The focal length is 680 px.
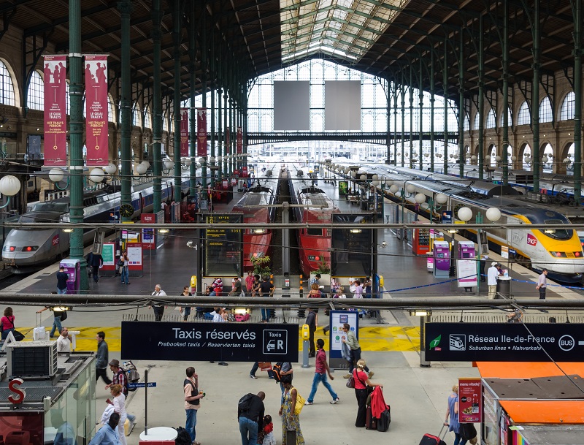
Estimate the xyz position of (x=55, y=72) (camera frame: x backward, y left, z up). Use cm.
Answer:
(-1880, 655, 415)

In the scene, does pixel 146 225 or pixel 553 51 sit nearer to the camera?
pixel 146 225

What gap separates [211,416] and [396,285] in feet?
41.2

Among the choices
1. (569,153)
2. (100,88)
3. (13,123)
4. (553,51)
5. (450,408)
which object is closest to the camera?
(450,408)

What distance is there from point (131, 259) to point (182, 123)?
625 inches

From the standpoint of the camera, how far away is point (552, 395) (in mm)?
8102

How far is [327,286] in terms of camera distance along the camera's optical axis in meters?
20.2

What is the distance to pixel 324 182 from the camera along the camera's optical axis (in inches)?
2055

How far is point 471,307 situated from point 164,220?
26.7 m

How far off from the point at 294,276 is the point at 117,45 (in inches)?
1194

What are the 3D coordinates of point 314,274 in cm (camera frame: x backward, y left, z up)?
(-2047, -69, -157)

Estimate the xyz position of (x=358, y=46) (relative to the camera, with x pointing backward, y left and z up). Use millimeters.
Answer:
(-71125, -6935, 18468)

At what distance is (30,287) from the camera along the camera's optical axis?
880 inches

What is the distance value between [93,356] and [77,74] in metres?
12.4

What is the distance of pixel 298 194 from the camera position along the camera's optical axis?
1368 inches

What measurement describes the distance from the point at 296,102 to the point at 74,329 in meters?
60.1

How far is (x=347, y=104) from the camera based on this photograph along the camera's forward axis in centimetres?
7438

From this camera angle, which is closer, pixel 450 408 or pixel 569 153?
pixel 450 408

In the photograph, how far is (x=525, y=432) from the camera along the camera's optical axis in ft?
23.0

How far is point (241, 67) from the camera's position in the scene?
70.7m

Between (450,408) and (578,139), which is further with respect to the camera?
(578,139)

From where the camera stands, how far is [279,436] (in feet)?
36.6

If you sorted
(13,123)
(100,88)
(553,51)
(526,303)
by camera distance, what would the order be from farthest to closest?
(553,51) → (13,123) → (100,88) → (526,303)
